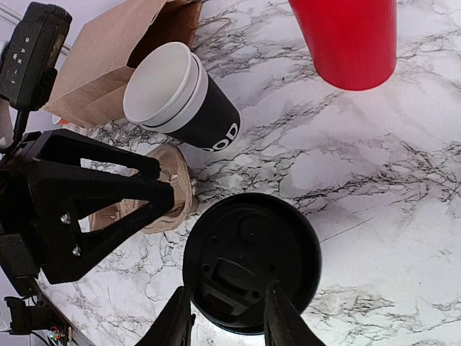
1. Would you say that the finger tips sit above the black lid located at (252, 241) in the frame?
No
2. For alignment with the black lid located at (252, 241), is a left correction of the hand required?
No
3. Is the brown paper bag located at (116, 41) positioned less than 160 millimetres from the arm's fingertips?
No
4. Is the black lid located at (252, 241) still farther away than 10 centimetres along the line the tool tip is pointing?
No
